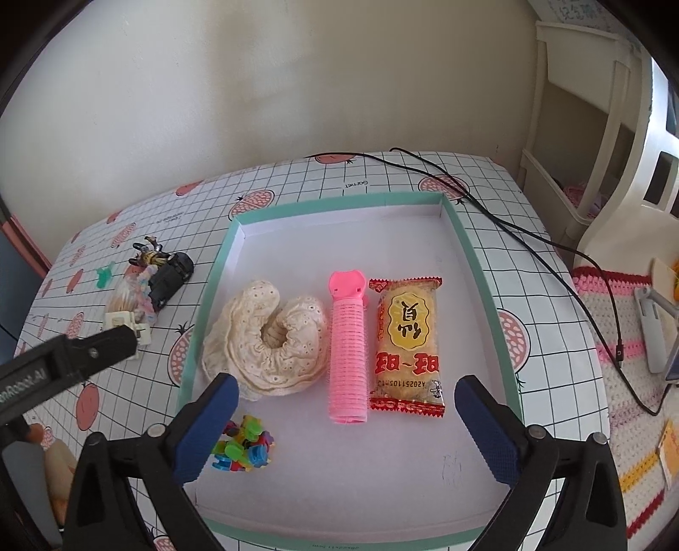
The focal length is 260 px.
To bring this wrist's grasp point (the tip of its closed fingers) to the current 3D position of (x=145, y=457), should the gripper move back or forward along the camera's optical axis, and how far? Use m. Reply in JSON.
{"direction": "back", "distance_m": 0.082}

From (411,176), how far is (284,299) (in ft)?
0.79

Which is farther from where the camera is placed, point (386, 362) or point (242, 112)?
point (242, 112)

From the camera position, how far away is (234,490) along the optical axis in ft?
0.46

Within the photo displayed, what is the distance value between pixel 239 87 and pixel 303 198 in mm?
283

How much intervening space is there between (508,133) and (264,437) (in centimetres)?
56.9

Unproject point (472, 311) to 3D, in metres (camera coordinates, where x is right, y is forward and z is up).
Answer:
(0.105, 0.194, -0.011)

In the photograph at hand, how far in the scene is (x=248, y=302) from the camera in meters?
0.17

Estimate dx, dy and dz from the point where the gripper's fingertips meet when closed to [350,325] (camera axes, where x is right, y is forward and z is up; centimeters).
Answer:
(0.4, 4.0, 1.8)

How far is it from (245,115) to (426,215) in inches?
15.29

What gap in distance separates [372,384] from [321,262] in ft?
0.42

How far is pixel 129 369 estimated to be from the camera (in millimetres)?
207

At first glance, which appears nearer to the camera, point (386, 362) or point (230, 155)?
point (386, 362)

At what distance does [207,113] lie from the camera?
36.1 centimetres

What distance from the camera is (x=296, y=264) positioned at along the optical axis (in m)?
0.25

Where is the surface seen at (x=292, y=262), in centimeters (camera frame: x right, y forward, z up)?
(-4.9, 25.0, 3.5)

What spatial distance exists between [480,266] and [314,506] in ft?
0.69

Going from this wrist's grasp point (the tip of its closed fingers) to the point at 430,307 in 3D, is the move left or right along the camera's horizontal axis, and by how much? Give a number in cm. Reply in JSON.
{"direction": "right", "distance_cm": 5.9}

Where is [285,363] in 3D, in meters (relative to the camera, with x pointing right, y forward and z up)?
(-0.037, 0.161, -0.042)

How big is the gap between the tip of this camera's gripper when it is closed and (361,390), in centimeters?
2.4

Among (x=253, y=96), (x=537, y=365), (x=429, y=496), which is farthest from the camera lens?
(x=253, y=96)

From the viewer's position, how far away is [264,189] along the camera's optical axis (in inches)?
13.75

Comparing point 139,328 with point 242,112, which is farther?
point 242,112

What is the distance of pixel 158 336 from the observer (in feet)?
0.74

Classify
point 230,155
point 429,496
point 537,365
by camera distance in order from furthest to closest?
point 230,155, point 537,365, point 429,496

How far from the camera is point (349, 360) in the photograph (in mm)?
156

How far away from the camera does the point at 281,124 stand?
0.40m
